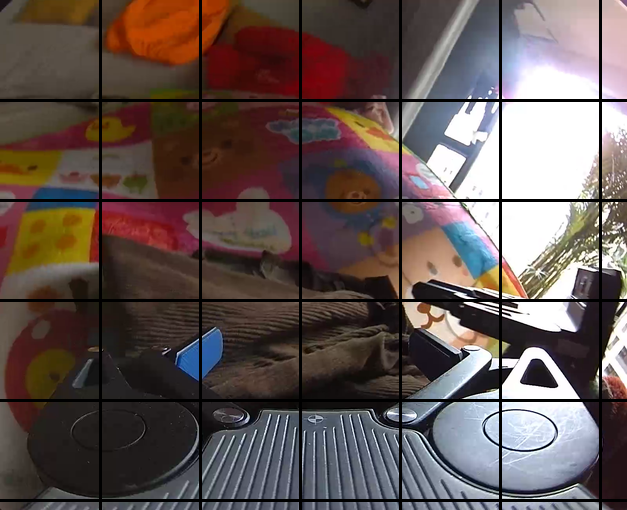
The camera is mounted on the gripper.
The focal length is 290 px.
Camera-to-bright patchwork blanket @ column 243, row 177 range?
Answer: 0.437 m or so.
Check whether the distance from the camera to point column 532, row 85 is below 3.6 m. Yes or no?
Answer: yes
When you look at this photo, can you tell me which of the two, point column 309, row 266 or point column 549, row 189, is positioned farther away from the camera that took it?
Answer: That would be point column 549, row 189.
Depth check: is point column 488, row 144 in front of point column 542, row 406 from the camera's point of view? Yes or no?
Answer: no
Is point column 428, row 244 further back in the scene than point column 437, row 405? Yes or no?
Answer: yes
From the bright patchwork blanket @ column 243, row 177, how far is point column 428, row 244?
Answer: Around 0.301 m.
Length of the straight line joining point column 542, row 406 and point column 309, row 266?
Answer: Straight line: 0.305 m.
